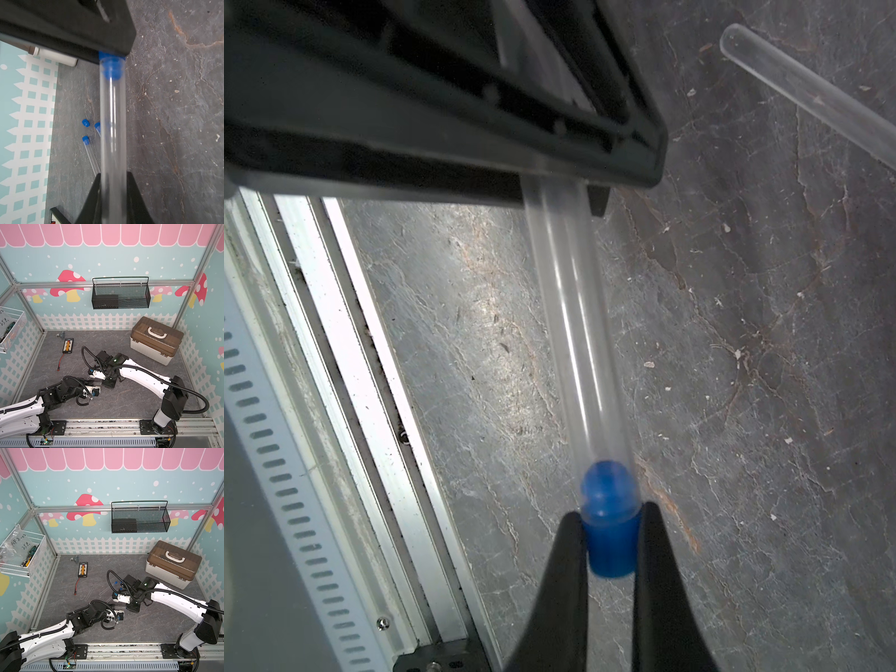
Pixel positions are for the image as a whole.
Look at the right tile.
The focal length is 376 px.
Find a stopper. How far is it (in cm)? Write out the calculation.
Pixel: (609, 523)
Edge pixels: (582, 519), (639, 519)
Apparent size = 639 - 582 = 57 px
Physical size ≈ 1.3 cm
Distance = focal length · physical size / apparent size = 376 · 1.3 / 57 = 8.6 cm
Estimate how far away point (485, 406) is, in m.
0.249
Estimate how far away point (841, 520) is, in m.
0.252
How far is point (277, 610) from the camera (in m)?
0.291
